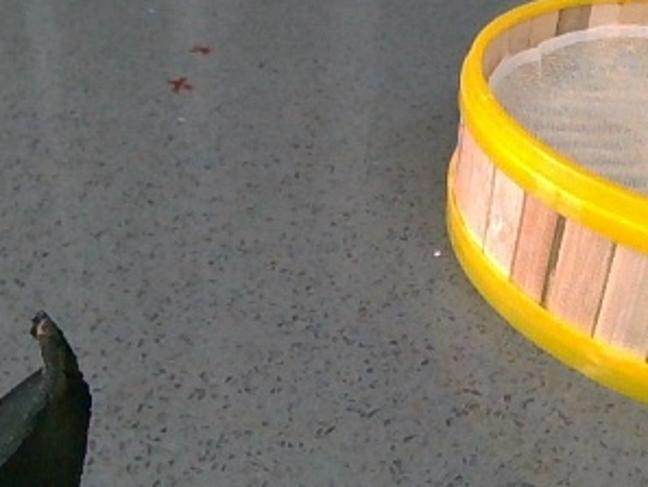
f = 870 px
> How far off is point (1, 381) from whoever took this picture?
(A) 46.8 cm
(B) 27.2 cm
B
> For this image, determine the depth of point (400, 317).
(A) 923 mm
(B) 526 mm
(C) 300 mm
C
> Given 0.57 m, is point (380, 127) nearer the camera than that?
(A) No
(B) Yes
B
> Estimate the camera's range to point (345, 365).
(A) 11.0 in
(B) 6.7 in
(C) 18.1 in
A
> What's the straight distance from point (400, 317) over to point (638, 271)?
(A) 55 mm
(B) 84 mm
B
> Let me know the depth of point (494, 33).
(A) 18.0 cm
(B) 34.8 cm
B
